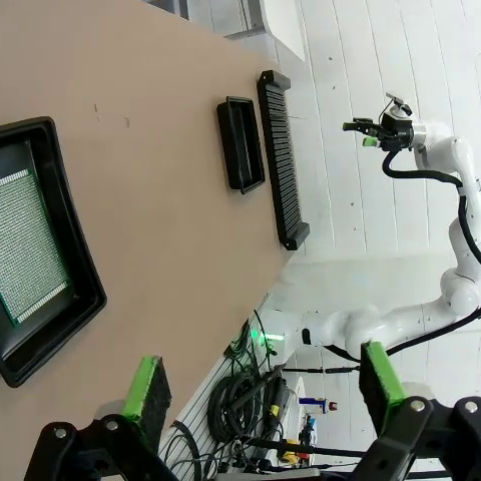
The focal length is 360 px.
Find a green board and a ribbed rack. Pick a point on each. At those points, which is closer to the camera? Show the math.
Green board: at (13, 246), depth ≈ 25.4 cm
Ribbed rack: at (284, 159), depth ≈ 98.1 cm
Comparison: 25.4 < 98.1
Answer: green board
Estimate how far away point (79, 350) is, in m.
0.318
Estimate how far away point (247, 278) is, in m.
0.751
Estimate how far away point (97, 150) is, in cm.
35.8
